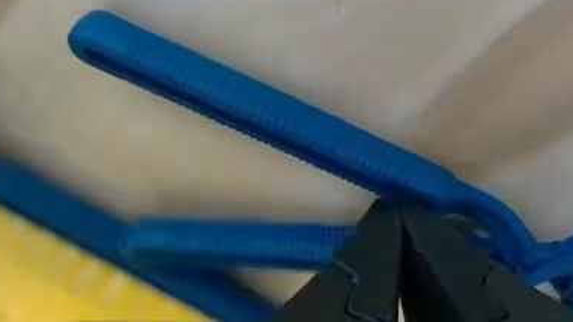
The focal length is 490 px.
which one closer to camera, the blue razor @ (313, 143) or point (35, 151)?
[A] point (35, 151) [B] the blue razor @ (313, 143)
[B] the blue razor @ (313, 143)
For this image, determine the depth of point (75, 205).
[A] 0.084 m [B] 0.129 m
[B] 0.129 m
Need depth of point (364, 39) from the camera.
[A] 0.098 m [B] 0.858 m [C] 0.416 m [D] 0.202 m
[A] 0.098 m
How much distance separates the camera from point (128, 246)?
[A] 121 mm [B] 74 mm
[A] 121 mm
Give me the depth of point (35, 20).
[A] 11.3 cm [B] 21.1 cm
[A] 11.3 cm
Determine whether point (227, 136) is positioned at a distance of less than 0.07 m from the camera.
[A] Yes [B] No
[B] No
